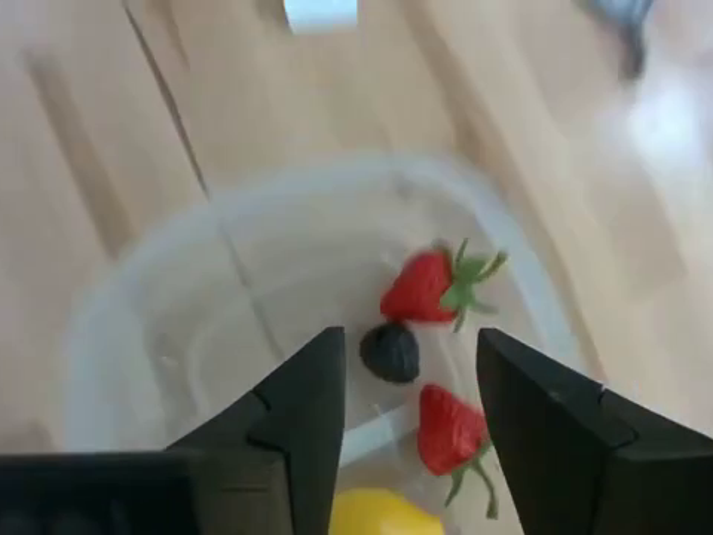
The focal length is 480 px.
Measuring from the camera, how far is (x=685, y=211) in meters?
0.26

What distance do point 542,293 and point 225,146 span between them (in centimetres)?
16.6

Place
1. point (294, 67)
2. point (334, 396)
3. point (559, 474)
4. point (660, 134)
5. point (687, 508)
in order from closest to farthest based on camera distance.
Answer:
1. point (687, 508)
2. point (559, 474)
3. point (334, 396)
4. point (294, 67)
5. point (660, 134)

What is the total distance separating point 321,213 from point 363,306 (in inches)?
1.80

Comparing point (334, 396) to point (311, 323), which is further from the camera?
point (311, 323)

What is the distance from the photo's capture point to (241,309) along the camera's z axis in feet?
0.68

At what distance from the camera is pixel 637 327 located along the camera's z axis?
0.25 meters

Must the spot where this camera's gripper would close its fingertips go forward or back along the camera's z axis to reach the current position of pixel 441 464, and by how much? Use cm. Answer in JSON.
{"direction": "forward", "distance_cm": 8.8}

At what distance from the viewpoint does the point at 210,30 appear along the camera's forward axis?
8.50 inches

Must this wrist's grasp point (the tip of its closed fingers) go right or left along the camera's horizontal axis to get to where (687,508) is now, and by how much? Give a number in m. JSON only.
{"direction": "right", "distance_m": 0.016}

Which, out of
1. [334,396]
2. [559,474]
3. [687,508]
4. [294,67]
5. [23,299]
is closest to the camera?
[687,508]

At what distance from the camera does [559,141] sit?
24.8 centimetres

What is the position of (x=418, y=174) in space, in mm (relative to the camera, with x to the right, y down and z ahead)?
(30, -44, 229)

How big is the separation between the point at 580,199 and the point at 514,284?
6.1 cm

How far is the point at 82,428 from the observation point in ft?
0.62

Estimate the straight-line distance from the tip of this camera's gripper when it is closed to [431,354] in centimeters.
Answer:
11.6

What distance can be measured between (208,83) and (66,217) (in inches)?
3.19

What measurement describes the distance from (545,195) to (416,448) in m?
0.14

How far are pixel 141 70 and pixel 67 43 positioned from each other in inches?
1.19

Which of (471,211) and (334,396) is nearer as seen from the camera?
(334,396)

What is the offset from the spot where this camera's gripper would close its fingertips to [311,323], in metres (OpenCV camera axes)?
(-0.035, 0.006, 0.103)

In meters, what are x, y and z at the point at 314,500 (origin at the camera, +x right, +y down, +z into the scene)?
(-0.007, 0.036, 0.076)

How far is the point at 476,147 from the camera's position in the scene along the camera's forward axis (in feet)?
0.78

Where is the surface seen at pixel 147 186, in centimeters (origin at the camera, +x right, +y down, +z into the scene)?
(-8.6, -3.4, 20.3)

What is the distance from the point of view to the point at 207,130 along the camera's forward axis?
211 mm

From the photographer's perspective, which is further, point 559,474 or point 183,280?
point 183,280

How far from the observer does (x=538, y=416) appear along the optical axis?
0.243ft
